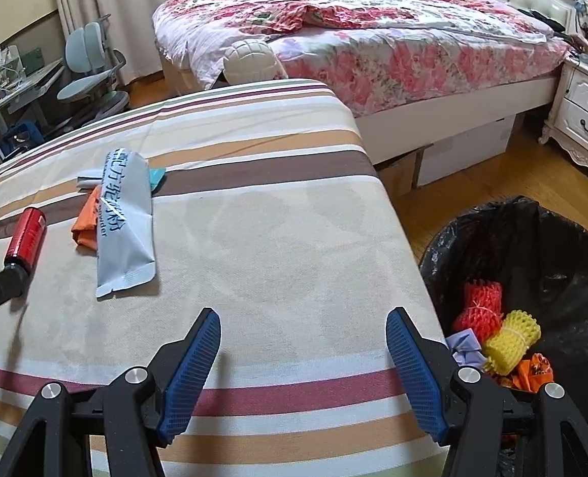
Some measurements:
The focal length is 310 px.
Compute the depth of the floral quilt at x=354, y=29 in camera coordinates.
(A) 138 mm
(B) 355 mm
(C) 221 mm
(D) 569 mm
D
What's the 3D distance the floral quilt at x=354, y=29 to the point at x=103, y=203?
(A) 1199 mm
(B) 650 mm
B
How much farther from the camera is the point at x=512, y=159 than the point at x=429, y=48?
(A) 375 mm
(B) 574 mm
(C) 160 mm
(D) 245 mm
B
How much distance lies between the point at x=222, y=257 and the black bag at x=557, y=263, point to point?
(A) 339 mm
(B) 119 mm
(C) 71 mm
(D) 201 mm
A
How much distance lies between the point at x=547, y=305 and the point at x=512, y=159, point to point?
(A) 3080 mm
(B) 1990 mm
(C) 4768 mm
(D) 1286 mm
D
Is the point at x=103, y=203 farther from the camera than the black bag at x=557, y=263?
(A) No
(B) Yes
A
